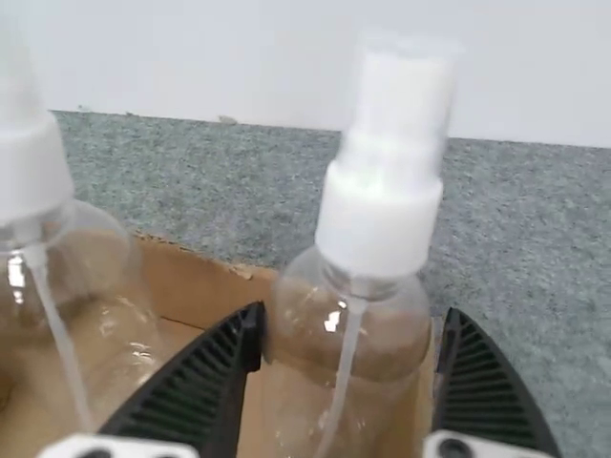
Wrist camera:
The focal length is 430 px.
How far back from the lens is the spot at pixel column 221, row 365 (inches)? Use a full sentence. The distance from the camera to the spot at pixel column 221, row 365 is 3.9 in.
Camera-to-spot at pixel column 238, row 331 range (inches)? Use a full sentence. Looking through the camera, the spot at pixel column 238, row 331 is about 4.4 in away.
Farther one, the spot at pixel column 501, row 377 or the spot at pixel column 300, row 96? Use a full sentence. Between the spot at pixel column 501, row 377 and the spot at pixel column 300, row 96, the object deeper in the scene is the spot at pixel column 300, row 96.
Which of the two, the spot at pixel column 465, row 371 or the spot at pixel column 82, row 63, is further from the camera? Use a full sentence. Given the spot at pixel column 465, row 371 and the spot at pixel column 82, row 63, the farther one from the lens is the spot at pixel column 82, row 63.
In three-dimensional space, how far apart are the spot at pixel column 465, row 371 and the spot at pixel column 501, row 377 (inches)? Use a full sentence. The segment joining the spot at pixel column 465, row 371 and the spot at pixel column 501, row 377 has a length of 0.3 in.
How far is the spot at pixel column 221, row 365 to the spot at pixel column 238, row 331 (inches)? Use a full sentence. Going straight from the spot at pixel column 221, row 365 to the spot at pixel column 238, row 331 covers 0.6 in.
